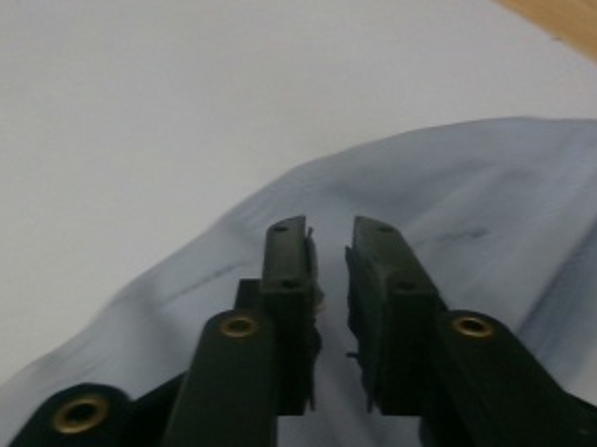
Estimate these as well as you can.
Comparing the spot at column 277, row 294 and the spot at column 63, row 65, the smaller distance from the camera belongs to the spot at column 277, row 294.
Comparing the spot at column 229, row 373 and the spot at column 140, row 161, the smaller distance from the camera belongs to the spot at column 229, row 373.
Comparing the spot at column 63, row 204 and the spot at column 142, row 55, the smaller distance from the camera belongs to the spot at column 63, row 204.
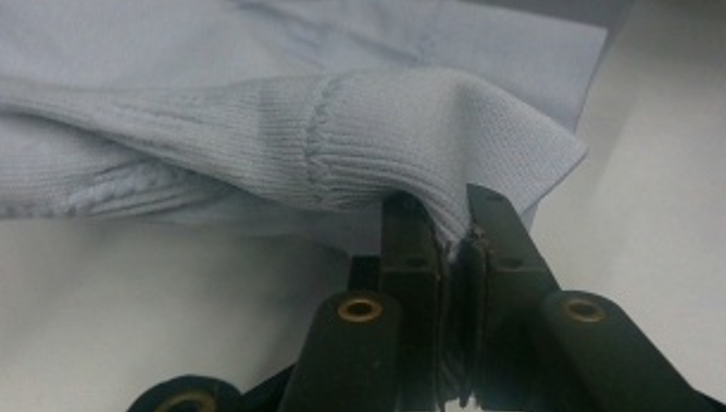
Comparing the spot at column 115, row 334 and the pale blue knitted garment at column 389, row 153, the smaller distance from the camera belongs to the pale blue knitted garment at column 389, row 153.
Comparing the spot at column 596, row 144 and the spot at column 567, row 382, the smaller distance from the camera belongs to the spot at column 567, row 382.
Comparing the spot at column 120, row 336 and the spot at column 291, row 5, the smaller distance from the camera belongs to the spot at column 120, row 336.
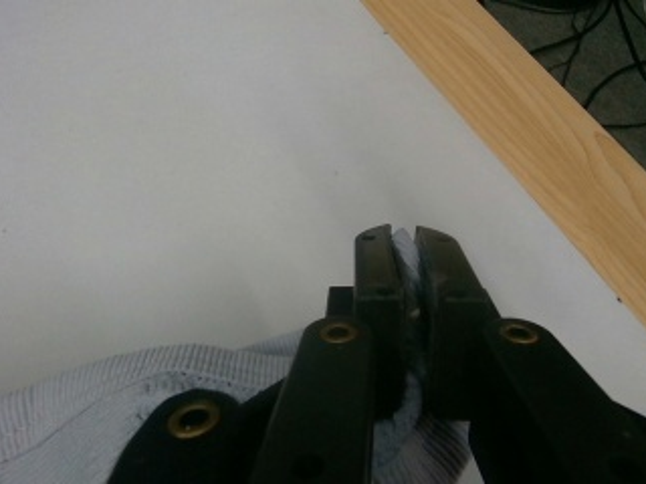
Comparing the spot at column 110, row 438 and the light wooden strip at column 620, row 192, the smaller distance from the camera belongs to the spot at column 110, row 438.
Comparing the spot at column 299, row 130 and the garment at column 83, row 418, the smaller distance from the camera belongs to the garment at column 83, row 418.
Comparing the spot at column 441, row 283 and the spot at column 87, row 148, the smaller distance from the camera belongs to the spot at column 441, row 283.
